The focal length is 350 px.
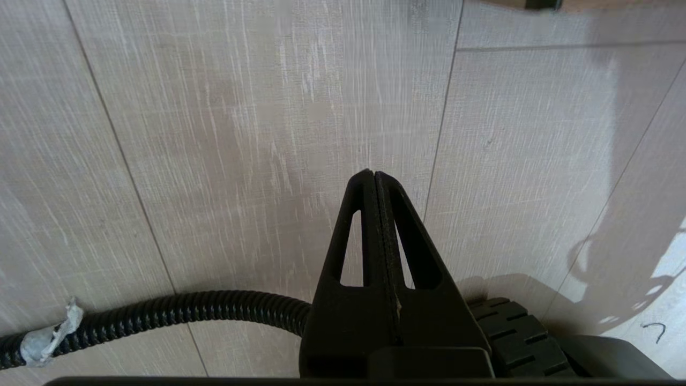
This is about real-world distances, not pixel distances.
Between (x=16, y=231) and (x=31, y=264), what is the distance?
2.7 cm

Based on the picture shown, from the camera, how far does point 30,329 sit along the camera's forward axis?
0.25 meters

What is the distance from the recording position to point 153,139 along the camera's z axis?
0.653ft

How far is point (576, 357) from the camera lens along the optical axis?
14.49 inches

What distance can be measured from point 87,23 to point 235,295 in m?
0.18

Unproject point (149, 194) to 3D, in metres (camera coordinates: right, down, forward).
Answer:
(-0.122, -0.001, 0.216)

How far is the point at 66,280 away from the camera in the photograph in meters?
0.23

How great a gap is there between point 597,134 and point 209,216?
0.31 meters

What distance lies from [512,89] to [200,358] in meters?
0.34

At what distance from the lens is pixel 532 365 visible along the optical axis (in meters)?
0.29

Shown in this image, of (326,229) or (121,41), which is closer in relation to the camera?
(121,41)

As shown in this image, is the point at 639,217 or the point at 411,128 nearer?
the point at 411,128

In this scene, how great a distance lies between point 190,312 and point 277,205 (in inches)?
3.97

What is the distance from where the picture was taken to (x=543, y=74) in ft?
0.80

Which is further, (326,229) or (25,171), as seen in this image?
(326,229)

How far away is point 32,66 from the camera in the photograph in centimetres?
16.5

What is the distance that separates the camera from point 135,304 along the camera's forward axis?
255mm

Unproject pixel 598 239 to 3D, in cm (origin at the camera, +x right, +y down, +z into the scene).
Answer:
(27.4, 4.6, 36.8)

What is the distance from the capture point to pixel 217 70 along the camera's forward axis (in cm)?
19.0

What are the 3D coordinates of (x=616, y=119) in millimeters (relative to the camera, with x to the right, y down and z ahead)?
(223, -64, 280)

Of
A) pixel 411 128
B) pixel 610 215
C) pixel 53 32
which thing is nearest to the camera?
pixel 53 32

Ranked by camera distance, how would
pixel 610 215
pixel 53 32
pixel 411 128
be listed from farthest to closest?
pixel 610 215 → pixel 411 128 → pixel 53 32

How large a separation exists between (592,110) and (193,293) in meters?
0.34
